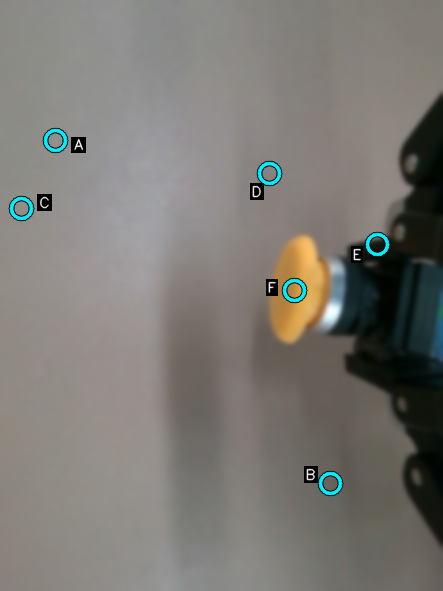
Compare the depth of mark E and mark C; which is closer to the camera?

mark E

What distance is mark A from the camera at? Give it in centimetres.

~20.8 cm

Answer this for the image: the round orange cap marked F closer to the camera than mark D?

yep

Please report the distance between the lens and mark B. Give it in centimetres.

~22.5 cm

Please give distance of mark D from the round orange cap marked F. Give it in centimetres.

~10.6 cm

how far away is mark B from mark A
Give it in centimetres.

~24.5 cm

